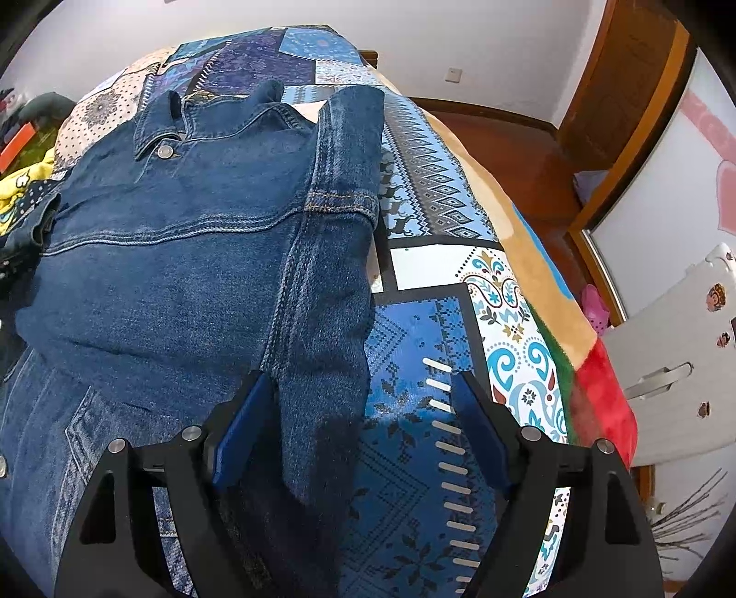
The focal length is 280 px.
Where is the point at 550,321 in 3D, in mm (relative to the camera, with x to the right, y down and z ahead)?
(124, 11, 152)

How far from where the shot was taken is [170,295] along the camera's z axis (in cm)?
11.4

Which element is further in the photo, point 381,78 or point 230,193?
point 381,78

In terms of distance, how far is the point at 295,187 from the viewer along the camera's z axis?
13.3cm

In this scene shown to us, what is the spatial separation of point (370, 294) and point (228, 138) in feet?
0.715

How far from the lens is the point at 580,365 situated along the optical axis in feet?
0.457

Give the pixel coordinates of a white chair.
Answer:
[681, 359]

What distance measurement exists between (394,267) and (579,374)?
135mm

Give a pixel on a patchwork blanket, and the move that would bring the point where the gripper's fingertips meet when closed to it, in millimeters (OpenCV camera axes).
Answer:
[437,331], offset (38, -23, 6)

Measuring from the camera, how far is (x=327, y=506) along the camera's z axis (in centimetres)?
9.3

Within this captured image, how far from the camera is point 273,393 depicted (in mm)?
102

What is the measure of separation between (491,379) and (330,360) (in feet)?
0.257

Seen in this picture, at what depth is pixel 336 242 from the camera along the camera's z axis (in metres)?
0.118

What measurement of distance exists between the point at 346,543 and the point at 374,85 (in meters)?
0.576

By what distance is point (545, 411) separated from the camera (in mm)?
114

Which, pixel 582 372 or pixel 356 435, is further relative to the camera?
pixel 582 372

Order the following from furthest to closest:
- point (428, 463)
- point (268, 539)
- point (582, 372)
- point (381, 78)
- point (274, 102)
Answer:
point (381, 78) > point (274, 102) > point (582, 372) > point (428, 463) > point (268, 539)

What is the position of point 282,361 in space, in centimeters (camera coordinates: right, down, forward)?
(-3.0, 2.3, 10.8)

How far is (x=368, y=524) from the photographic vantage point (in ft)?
0.310
